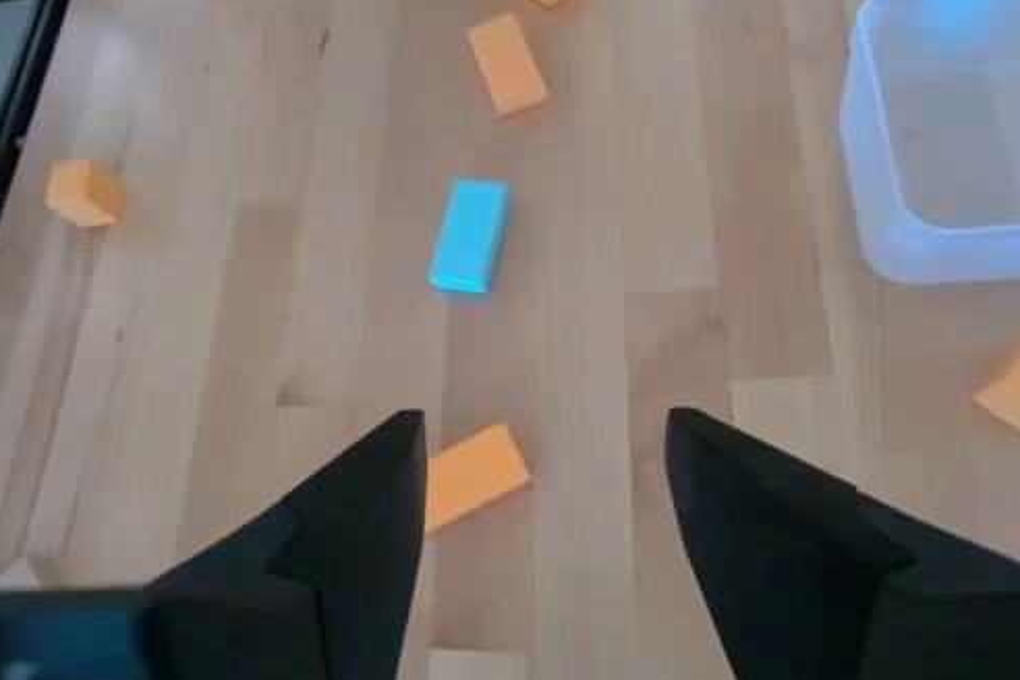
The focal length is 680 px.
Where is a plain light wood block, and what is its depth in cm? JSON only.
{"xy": [475, 678], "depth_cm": 30.3}
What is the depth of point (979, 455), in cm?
29.2
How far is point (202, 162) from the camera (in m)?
0.443
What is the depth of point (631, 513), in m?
0.314
